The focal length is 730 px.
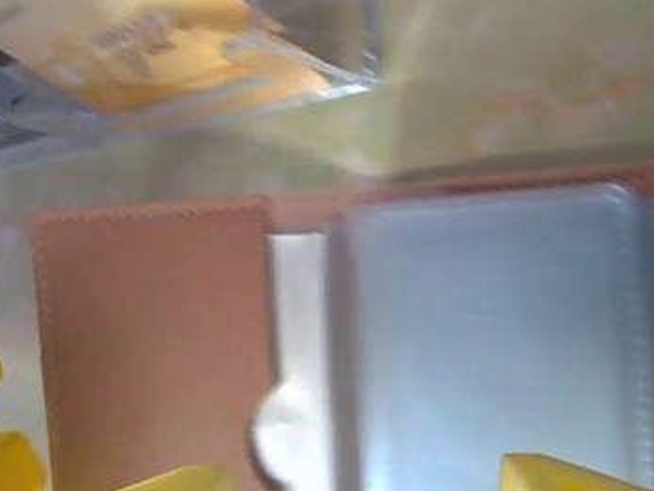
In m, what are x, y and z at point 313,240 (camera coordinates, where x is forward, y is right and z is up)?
(0.159, -0.003, 0.001)

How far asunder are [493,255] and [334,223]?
0.043 metres

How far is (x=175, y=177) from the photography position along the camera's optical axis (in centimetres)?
20.3

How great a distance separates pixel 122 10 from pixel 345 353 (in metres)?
0.085

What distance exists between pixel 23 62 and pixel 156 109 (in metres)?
0.038

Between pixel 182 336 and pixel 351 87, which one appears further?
pixel 182 336

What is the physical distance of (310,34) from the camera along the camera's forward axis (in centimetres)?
16.1

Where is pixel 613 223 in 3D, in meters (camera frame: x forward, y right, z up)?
(0.106, 0.042, 0.003)

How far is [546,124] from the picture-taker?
12.1cm

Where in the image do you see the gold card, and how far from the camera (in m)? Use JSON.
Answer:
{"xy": [132, 19], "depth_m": 0.153}

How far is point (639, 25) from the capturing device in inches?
4.25

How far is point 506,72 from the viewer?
12.6cm

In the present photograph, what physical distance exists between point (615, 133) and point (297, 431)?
9.3cm

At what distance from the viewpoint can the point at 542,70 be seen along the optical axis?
0.120 m

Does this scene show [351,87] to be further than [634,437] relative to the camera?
Yes

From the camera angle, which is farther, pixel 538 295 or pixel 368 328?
pixel 368 328

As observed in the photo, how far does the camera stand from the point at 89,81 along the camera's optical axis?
0.619 ft

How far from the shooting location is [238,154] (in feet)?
0.596
